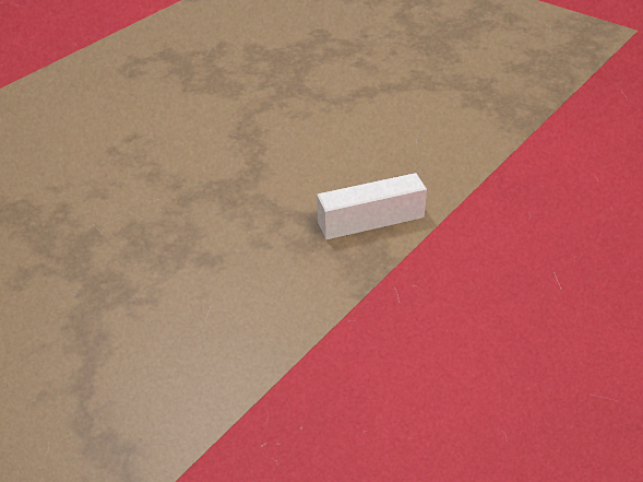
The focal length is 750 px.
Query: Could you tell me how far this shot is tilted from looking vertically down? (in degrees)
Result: 47°
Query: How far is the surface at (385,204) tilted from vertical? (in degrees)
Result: 0°
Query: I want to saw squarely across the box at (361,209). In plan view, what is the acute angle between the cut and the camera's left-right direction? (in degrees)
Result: 74°
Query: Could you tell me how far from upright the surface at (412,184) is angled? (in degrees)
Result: 89°
